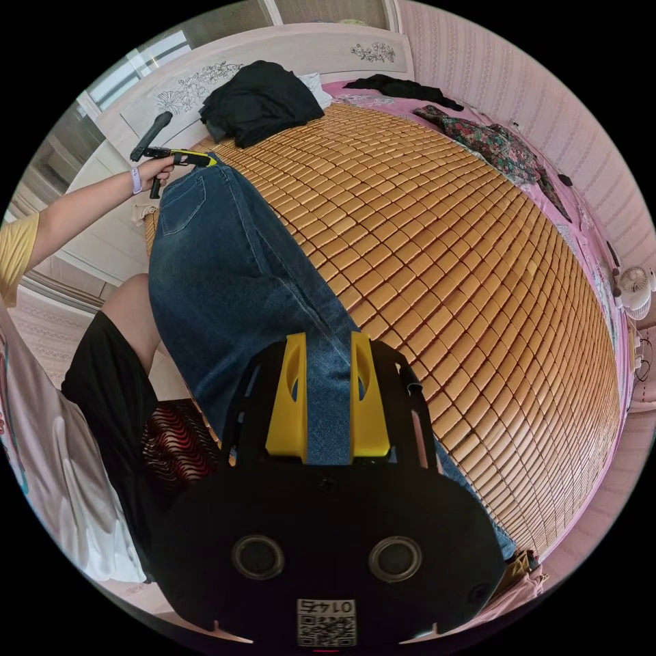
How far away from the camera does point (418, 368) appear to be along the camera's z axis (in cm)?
20.6

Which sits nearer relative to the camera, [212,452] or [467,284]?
[467,284]

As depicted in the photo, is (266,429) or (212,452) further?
(212,452)

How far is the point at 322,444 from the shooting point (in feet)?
0.623

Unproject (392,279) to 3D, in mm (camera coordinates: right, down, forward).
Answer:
(81, -71, 232)

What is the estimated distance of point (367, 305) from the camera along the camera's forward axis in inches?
8.96

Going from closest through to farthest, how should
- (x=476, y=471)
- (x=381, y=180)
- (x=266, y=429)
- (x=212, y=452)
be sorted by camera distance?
(x=266, y=429)
(x=476, y=471)
(x=381, y=180)
(x=212, y=452)

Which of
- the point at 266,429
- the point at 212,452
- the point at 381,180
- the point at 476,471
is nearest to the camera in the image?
the point at 266,429

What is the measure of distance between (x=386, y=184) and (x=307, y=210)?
149 millimetres

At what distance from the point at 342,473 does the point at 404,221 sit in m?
0.313

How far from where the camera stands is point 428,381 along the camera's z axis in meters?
0.201

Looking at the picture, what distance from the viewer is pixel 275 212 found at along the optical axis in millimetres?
272

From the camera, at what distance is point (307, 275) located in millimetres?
235

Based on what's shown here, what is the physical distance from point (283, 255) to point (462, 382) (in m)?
0.282

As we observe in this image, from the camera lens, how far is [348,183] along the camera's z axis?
27.4 cm

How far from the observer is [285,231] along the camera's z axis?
251 mm

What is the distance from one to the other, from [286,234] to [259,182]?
7.54 inches

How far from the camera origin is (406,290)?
22.7cm

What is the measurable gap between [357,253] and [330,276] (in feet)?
0.167

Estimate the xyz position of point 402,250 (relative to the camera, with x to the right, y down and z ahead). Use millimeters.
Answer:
(101, -118, 239)

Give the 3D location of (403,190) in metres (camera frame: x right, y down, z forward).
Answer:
(0.128, -0.250, 0.261)

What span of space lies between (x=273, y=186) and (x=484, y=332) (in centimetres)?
42.8

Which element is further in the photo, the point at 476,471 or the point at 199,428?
the point at 199,428
